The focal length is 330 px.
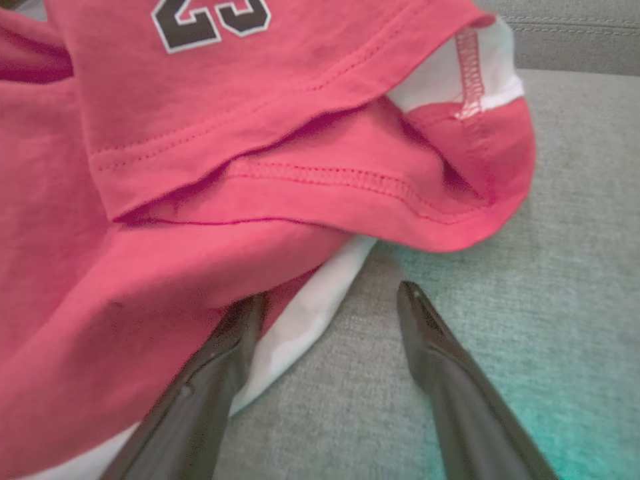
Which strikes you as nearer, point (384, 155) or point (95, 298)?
point (95, 298)

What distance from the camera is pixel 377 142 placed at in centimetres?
10.1

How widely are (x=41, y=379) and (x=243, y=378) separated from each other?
1.88 inches

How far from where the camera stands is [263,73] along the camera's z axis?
110mm

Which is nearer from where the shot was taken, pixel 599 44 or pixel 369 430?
pixel 369 430

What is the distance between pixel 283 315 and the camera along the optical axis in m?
0.098

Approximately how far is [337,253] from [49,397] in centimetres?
8.3

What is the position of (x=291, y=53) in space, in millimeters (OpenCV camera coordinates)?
(-9, -60, 111)

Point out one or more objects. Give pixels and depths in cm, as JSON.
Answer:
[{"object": "garment", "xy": [99, 199], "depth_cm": 10.0}]

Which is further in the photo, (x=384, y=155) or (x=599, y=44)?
(x=599, y=44)

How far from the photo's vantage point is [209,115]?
10.5cm

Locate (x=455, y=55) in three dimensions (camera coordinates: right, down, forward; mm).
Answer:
(41, -56, 102)

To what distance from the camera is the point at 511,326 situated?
9.0cm

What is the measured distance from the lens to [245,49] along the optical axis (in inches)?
4.37

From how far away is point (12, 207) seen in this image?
0.090 metres

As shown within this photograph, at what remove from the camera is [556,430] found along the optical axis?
74mm

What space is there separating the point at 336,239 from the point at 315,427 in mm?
51

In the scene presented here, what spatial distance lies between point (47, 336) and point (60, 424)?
0.072 feet
